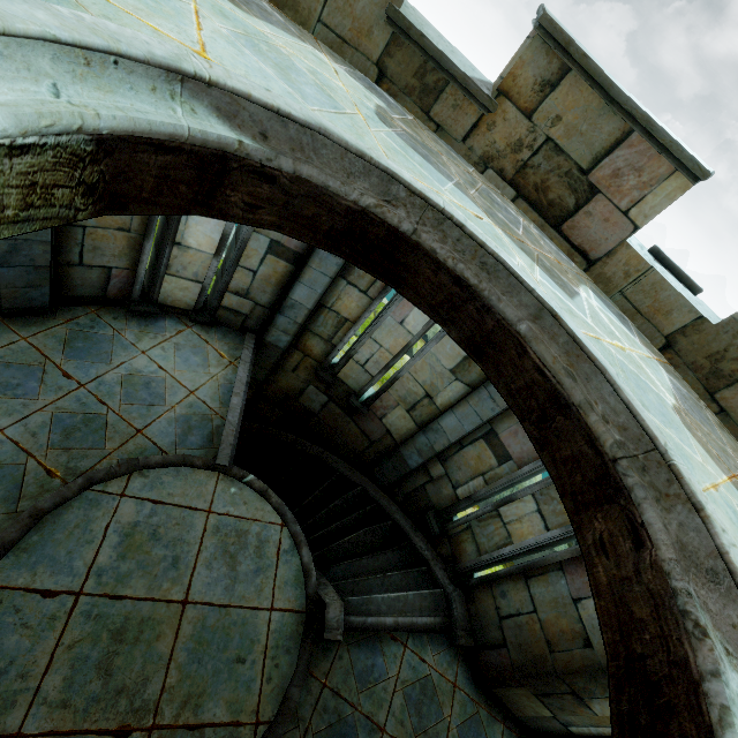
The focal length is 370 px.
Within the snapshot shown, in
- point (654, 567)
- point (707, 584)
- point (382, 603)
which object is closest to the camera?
point (707, 584)

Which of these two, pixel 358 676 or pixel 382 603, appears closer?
pixel 358 676

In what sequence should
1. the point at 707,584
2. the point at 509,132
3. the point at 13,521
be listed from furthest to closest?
the point at 509,132
the point at 13,521
the point at 707,584

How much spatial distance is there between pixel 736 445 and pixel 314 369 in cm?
609

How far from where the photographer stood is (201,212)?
203cm

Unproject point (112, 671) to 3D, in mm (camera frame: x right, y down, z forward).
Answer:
(-2442, 2881, 3512)

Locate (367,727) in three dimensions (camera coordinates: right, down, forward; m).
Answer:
(-0.02, 4.26, 4.39)

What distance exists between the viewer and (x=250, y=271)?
19.4ft

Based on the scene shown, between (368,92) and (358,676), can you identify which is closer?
(368,92)

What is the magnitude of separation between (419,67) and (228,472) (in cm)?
555

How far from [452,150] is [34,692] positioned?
6.87m

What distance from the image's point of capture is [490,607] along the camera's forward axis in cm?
554

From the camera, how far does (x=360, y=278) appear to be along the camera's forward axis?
597 centimetres

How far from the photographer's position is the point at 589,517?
223 centimetres

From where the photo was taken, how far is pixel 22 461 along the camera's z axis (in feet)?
13.3

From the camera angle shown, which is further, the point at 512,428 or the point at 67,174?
the point at 512,428

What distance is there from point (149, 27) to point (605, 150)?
14.9ft

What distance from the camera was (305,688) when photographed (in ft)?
14.0

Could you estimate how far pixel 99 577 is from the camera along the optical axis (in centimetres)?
385

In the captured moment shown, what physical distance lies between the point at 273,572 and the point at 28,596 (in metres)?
2.43

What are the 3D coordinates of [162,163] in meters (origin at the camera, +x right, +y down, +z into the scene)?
(-0.93, -0.92, 1.65)

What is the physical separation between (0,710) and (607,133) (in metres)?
7.93

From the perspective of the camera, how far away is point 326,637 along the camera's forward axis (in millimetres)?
4496
